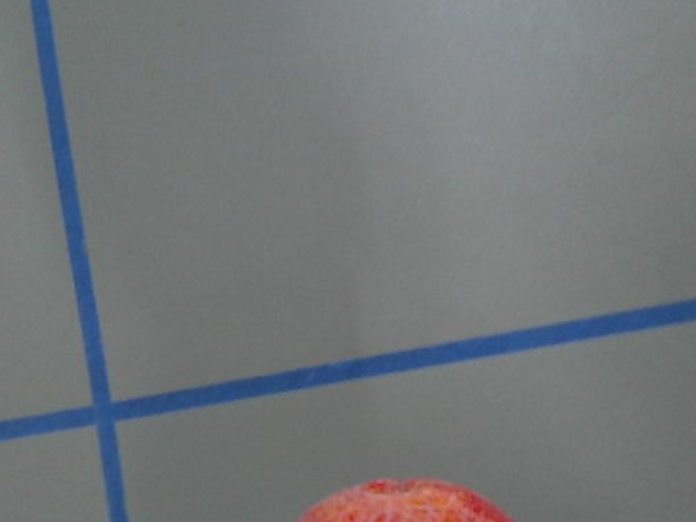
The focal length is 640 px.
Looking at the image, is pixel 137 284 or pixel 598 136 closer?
pixel 598 136

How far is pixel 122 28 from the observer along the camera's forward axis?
330 mm

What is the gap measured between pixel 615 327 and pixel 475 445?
0.085 meters

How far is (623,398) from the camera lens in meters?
0.294

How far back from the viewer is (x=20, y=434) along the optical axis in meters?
0.325

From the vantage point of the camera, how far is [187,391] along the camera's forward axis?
316mm

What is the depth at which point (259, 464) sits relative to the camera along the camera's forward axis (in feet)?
1.020

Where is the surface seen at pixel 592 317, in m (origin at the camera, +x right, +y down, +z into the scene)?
(0.114, 0.026, 0.296)

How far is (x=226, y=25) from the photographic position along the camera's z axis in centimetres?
32.4

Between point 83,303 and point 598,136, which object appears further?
point 83,303

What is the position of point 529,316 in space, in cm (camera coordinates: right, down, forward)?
(8.5, 2.6, 30.0)

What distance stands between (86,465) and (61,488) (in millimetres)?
18

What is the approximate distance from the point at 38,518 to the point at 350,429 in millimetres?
167

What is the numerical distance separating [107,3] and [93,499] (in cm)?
25.2

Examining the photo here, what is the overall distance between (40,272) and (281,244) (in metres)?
0.126

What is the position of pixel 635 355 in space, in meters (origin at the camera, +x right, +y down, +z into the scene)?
(0.133, 0.044, 0.294)

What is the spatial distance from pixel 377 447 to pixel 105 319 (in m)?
0.150

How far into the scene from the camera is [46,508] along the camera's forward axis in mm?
322

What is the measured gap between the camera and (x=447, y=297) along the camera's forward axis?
30.5 centimetres

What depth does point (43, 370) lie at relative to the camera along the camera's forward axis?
32.5 cm
